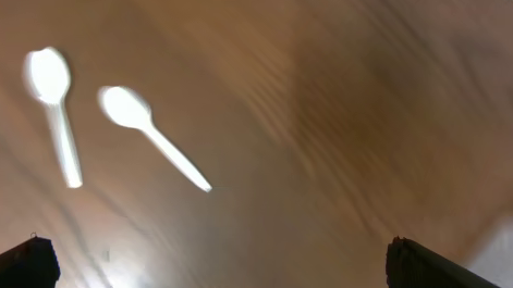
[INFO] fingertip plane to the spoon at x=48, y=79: 34.3 centimeters
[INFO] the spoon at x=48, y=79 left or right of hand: left
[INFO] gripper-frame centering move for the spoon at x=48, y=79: 20.6 centimeters to the left; 5.7 centimeters down
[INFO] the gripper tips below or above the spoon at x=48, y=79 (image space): below
